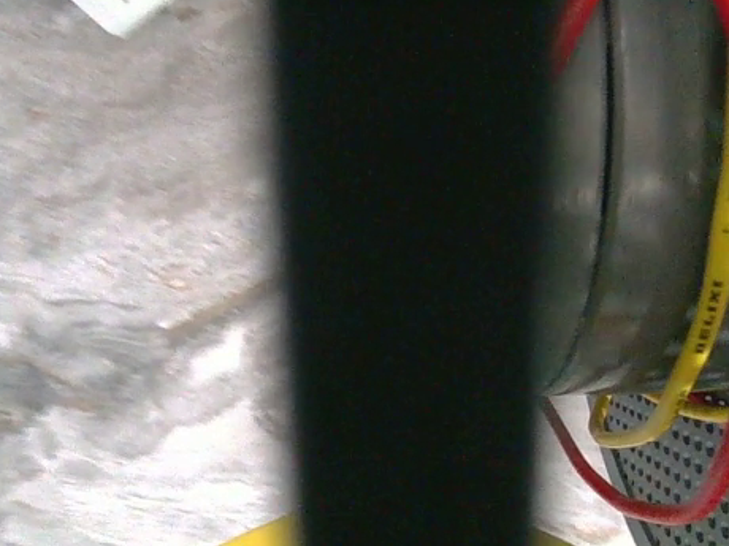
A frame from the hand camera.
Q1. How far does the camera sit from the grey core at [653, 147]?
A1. 2.4 inches.

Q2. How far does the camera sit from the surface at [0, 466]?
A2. 13.8 inches.

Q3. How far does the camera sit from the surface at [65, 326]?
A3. 12.6 inches.

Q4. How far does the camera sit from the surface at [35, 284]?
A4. 12.8 inches.

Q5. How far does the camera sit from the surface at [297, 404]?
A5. 11.1 inches.

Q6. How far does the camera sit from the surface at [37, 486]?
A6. 13.5 inches.

